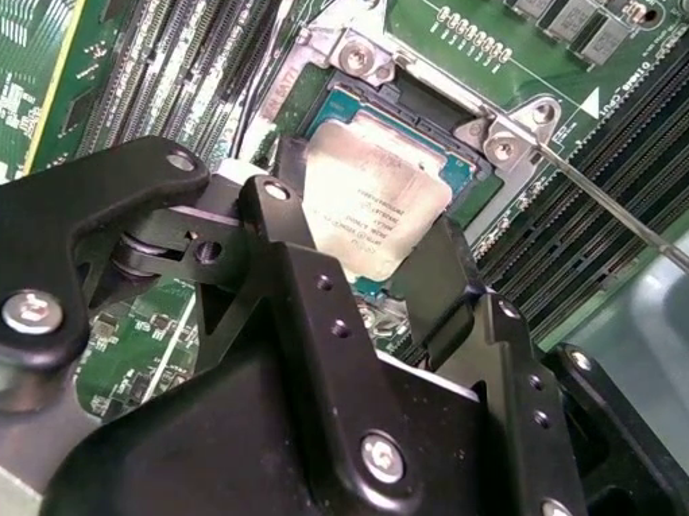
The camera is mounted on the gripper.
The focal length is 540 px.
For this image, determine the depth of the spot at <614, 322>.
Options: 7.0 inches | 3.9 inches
7.0 inches
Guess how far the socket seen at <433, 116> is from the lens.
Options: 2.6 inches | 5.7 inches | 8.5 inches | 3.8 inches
5.7 inches
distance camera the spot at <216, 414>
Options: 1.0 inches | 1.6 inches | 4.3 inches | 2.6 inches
2.6 inches
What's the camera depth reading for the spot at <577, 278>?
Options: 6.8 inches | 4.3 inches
6.8 inches
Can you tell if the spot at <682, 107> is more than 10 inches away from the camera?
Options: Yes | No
No
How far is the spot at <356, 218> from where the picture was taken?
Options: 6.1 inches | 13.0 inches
6.1 inches
